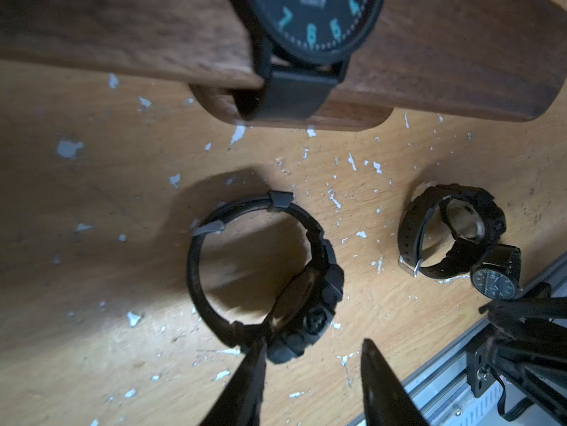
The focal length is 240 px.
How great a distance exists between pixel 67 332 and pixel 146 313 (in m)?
0.031

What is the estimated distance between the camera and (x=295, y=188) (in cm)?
15.5

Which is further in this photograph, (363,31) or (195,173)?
(195,173)

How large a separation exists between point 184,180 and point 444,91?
12.5cm

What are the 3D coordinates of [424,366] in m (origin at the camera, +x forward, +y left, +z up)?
(0.234, -0.148, -0.151)

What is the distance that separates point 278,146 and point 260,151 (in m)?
0.012

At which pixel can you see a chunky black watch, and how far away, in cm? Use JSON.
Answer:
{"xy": [265, 280], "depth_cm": 15.6}

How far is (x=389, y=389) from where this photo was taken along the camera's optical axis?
7.0 centimetres

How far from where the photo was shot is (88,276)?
0.404ft

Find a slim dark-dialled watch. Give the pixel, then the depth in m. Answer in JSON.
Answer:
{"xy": [495, 282], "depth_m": 0.227}

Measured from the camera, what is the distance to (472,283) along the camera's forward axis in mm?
248

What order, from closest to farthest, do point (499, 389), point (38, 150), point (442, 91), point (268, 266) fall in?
point (442, 91) < point (38, 150) < point (268, 266) < point (499, 389)

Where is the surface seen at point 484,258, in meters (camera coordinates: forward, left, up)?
(0.179, -0.166, -0.035)

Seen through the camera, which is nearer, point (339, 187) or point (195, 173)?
point (195, 173)

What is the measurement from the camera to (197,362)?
147mm

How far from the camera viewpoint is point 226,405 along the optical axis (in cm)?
6.3

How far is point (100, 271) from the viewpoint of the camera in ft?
0.409

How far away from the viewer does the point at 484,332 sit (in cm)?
26.5

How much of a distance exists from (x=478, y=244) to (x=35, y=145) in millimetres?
277
